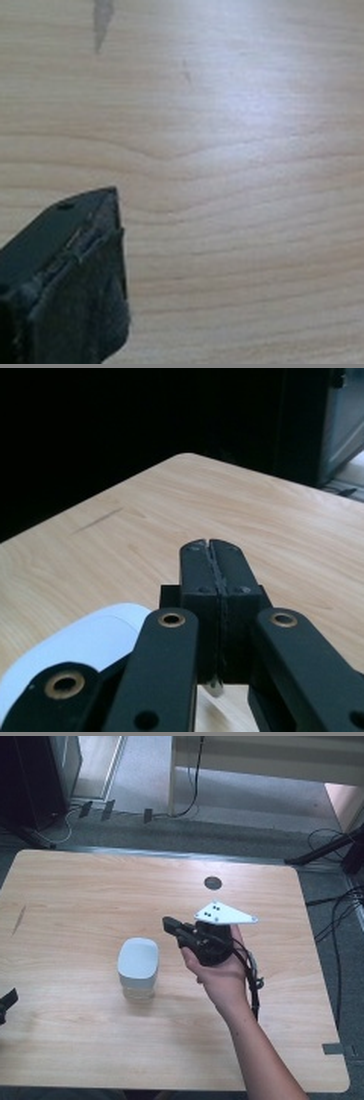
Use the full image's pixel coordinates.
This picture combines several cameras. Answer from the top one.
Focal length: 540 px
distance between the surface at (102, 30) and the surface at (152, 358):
157 millimeters.
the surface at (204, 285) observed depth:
148 millimeters.
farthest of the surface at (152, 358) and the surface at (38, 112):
The surface at (38, 112).
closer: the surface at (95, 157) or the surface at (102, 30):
The surface at (95, 157).
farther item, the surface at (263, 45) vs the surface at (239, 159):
The surface at (263, 45).
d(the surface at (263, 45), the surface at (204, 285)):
141 millimeters.
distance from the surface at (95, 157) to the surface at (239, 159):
48 millimeters.
